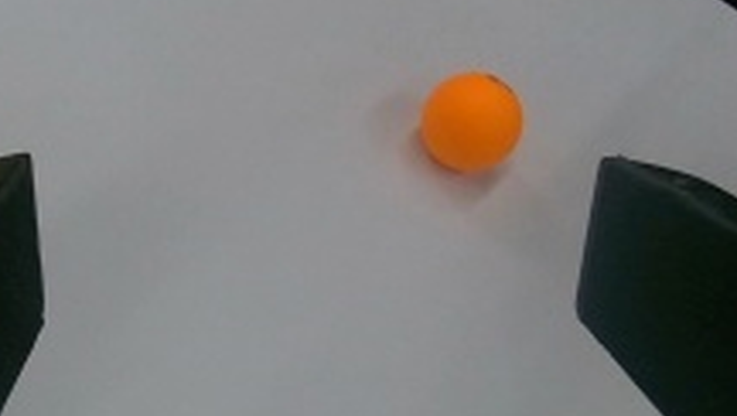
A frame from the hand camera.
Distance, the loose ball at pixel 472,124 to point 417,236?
~4.9 cm
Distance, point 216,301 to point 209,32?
~13.0 cm
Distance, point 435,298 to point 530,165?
~9.0 cm
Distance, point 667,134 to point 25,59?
~30.0 cm
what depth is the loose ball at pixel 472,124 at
~30.2 cm
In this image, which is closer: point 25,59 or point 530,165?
point 25,59
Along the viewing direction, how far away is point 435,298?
~28.6 cm
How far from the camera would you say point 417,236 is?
~29.9 cm
